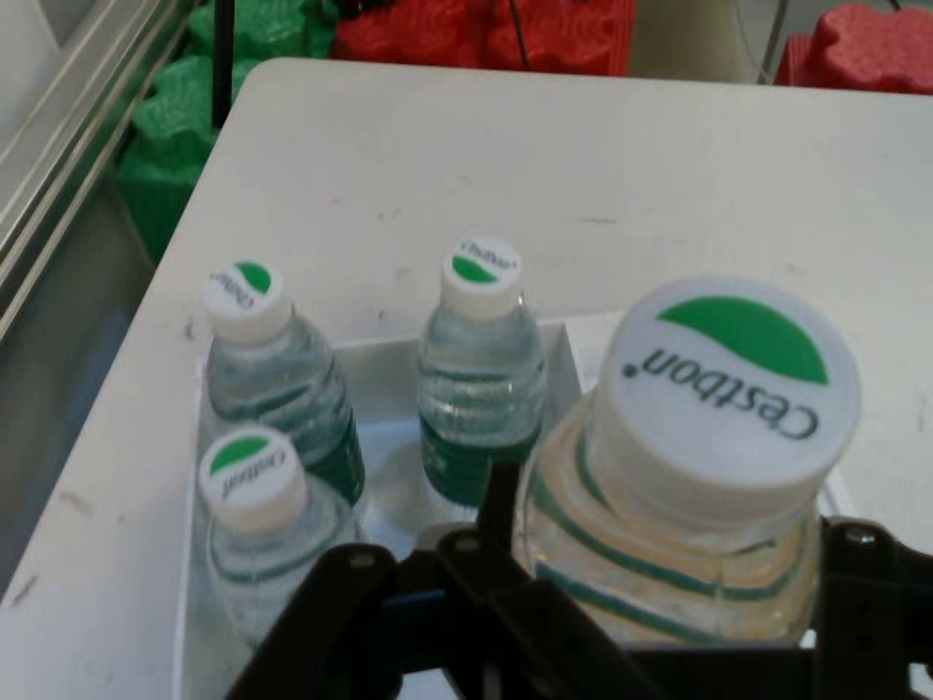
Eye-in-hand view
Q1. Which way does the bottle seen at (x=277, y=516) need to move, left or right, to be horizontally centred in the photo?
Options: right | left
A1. right

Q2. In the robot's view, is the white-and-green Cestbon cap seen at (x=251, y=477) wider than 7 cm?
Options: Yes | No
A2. No

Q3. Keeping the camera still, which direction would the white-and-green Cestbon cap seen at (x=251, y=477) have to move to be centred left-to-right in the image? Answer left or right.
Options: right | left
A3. right

